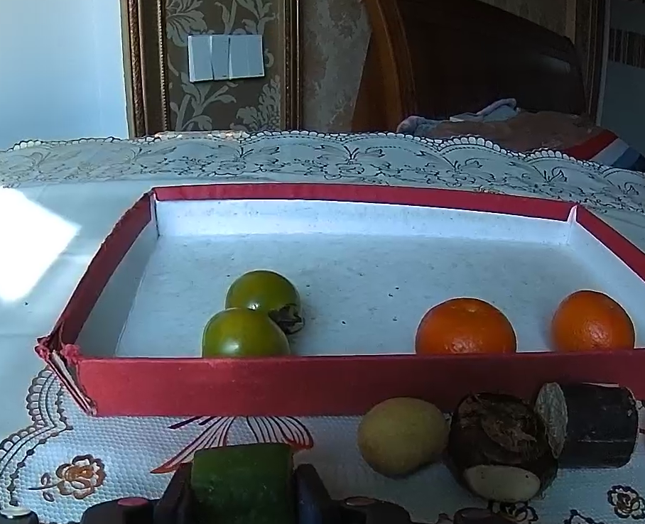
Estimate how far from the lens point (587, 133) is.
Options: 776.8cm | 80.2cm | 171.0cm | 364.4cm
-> 171.0cm
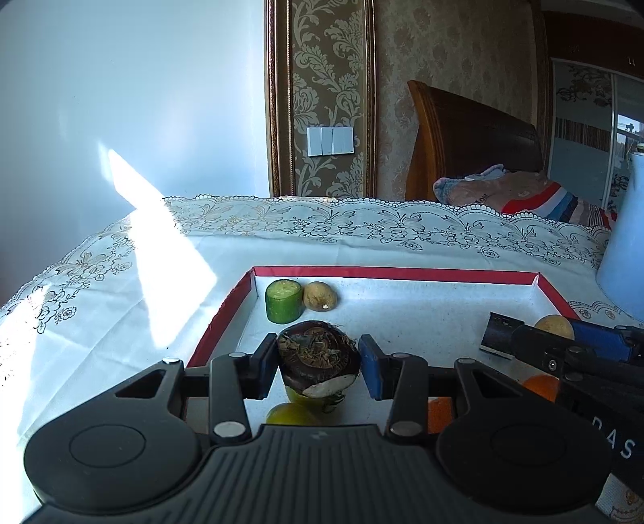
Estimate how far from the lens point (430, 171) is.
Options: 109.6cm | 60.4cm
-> 109.6cm
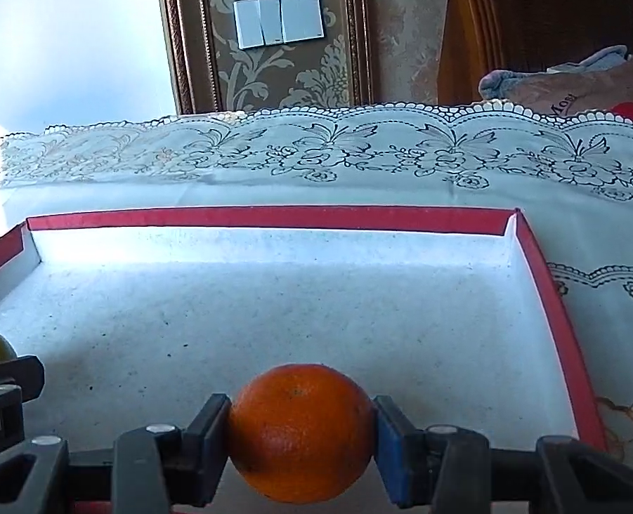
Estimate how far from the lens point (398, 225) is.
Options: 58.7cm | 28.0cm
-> 28.0cm
